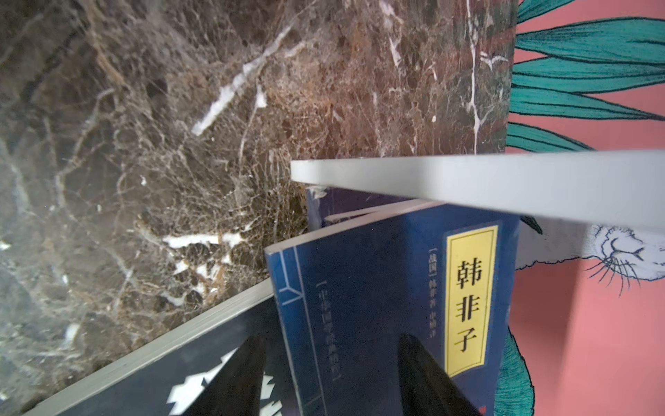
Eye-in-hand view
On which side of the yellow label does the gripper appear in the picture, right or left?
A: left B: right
A: left
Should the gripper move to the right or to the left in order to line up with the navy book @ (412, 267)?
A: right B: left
A: right
